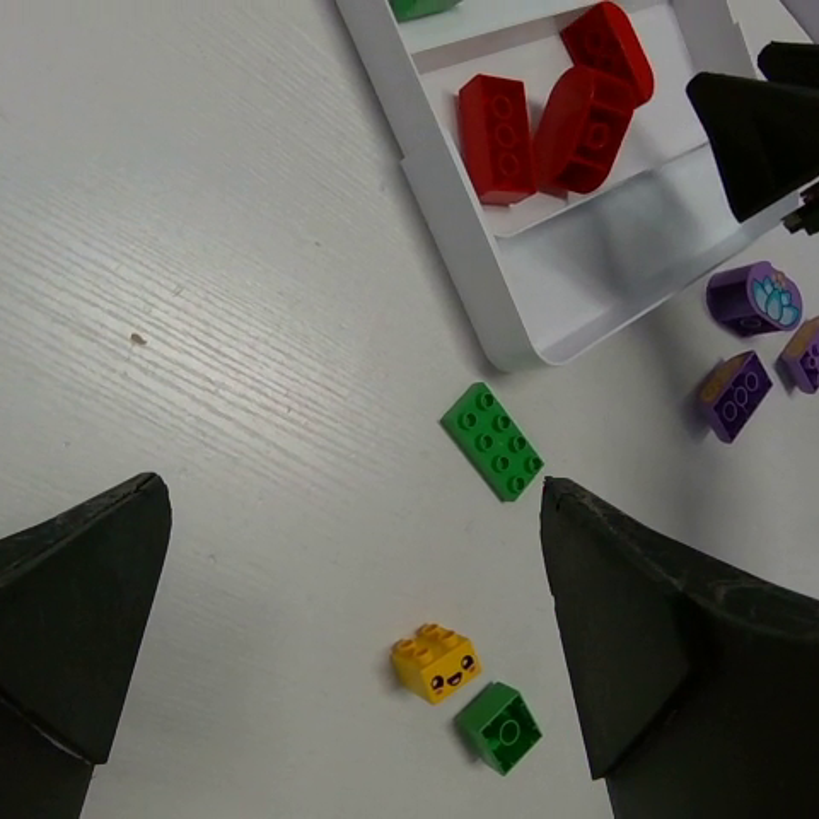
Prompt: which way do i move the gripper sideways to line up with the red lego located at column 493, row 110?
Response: right

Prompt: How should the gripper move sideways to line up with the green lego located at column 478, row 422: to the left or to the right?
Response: right

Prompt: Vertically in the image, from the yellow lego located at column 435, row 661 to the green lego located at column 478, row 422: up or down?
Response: up

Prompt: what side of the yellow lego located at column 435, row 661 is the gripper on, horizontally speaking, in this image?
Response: left

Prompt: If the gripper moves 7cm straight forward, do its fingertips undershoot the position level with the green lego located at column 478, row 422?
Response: yes

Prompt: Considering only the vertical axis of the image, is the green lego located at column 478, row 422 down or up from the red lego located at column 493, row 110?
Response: down

